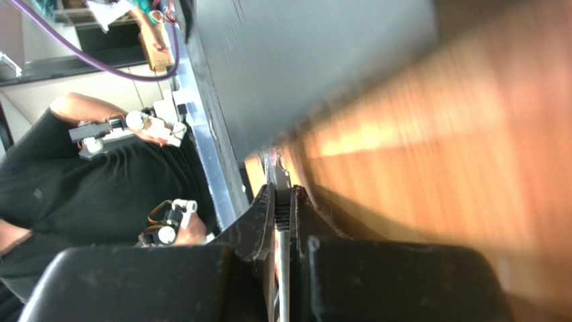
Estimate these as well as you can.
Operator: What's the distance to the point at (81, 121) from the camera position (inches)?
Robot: 37.8 inches
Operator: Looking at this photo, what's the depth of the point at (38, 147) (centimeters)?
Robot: 90.4 centimeters
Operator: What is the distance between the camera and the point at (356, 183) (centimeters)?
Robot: 10.8 centimeters
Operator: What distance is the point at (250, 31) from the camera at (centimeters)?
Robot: 17.3 centimeters
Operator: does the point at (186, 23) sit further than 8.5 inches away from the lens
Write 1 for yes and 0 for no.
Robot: 1
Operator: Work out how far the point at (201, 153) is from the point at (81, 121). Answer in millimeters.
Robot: 523 millimeters
